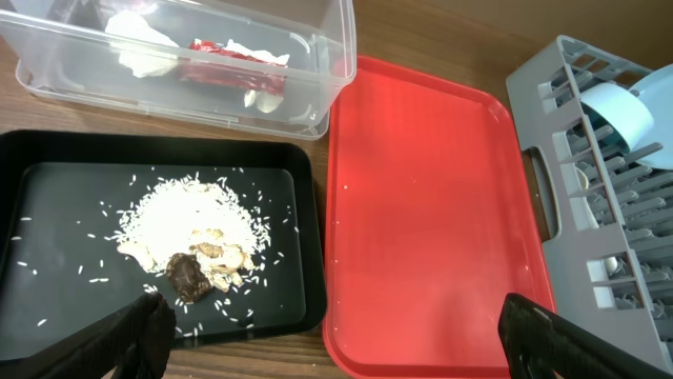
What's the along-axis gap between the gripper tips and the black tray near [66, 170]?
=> About 21.9 cm
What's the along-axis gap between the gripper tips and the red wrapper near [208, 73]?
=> About 25.9 cm
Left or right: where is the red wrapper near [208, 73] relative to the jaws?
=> Left
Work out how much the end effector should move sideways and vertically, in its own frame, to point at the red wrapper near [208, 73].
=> Left by 11.9 cm, up by 3.1 cm
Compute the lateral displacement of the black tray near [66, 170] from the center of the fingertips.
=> Left by 25.1 cm
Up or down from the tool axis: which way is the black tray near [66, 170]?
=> Down
